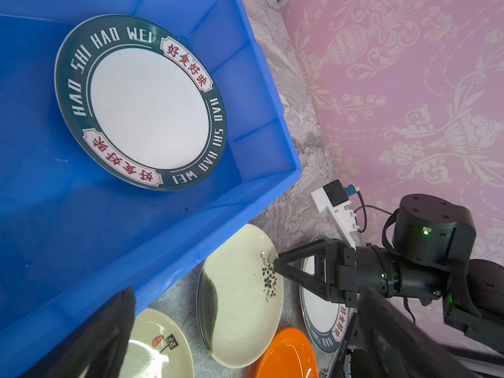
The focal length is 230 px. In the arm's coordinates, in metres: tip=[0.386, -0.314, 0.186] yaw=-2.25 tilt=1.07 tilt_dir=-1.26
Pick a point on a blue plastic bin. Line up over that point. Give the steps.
Blue plastic bin: pixel (41, 234)
Going straight down, the gripper lands at: (159, 288)
Offset right in the picture ≈ -0.055 m
Offset up in the picture ≈ 0.034 m
Picture right, in the arm's axes = (cos(yaw), sin(yaw)) = (cos(-2.25), sin(-2.25)) = (-0.628, -0.778)
Picture up, in the arm's axes = (-sin(yaw), cos(yaw)) = (0.778, -0.628)
Move = offset right × picture right + offset up × picture up = -0.055 × (-0.628, -0.778) + 0.034 × (0.778, -0.628) = (0.061, 0.021) m
Target = tip + move = (0.386, -0.314) + (0.061, 0.021) = (0.447, -0.293) m
Length of the move = √(0.061² + 0.021²) = 0.065 m
Lined up already (within 0.02 m)? 0.065 ≥ 0.02, so no
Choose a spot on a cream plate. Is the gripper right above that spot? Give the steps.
Cream plate: pixel (240, 285)
Going straight down, the gripper lands at: (159, 288)
Offset right in the picture ≈ 0.164 m
Offset up in the picture ≈ -0.015 m
Picture right, in the arm's axes = (cos(yaw), sin(yaw)) = (cos(-2.25), sin(-2.25)) = (-0.628, -0.778)
Picture up, in the arm's axes = (-sin(yaw), cos(yaw)) = (0.778, -0.628)
Move = offset right × picture right + offset up × picture up = 0.164 × (-0.628, -0.778) + (-0.015) × (0.778, -0.628) = (-0.115, -0.118) m
Target = tip + move = (0.386, -0.314) + (-0.115, -0.118) = (0.271, -0.432) m
Length of the move = √((-0.115)² + (-0.118)²) = 0.165 m
Lined up (within 0.02 m)? 0.165 ≥ 0.02, so no
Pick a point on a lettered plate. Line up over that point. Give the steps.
Lettered plate: pixel (142, 105)
Going straight down, the gripper lands at: (159, 288)
Offset right in the picture ≈ -0.002 m
Offset up in the picture ≈ 0.162 m
Picture right, in the arm's axes = (cos(yaw), sin(yaw)) = (cos(-2.25), sin(-2.25)) = (-0.628, -0.778)
Picture up, in the arm's axes = (-sin(yaw), cos(yaw)) = (0.778, -0.628)
Move = offset right × picture right + offset up × picture up = -0.002 × (-0.628, -0.778) + 0.162 × (0.778, -0.628) = (0.127, -0.100) m
Target = tip + move = (0.386, -0.314) + (0.127, -0.100) = (0.513, -0.414) m
Length of the move = √(0.127² + (-0.100)²) = 0.162 m
Lined up already (within 0.02 m)? 0.162 ≥ 0.02, so no
